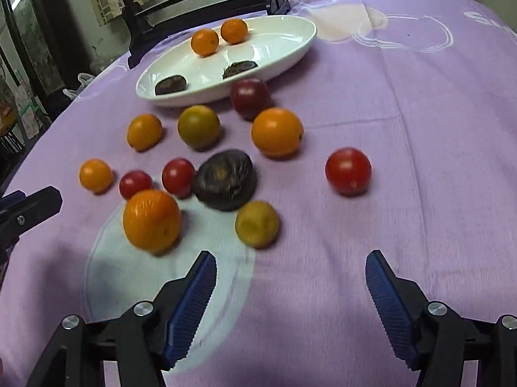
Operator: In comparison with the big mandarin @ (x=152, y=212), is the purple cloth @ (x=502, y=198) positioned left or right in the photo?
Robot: Right
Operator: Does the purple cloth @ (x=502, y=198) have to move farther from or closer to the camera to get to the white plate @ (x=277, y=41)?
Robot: Farther
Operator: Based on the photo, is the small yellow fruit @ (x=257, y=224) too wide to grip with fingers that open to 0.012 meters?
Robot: Yes
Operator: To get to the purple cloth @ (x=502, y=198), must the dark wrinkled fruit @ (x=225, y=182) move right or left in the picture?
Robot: Right
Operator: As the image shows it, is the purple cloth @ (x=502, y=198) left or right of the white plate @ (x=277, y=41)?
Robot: Right
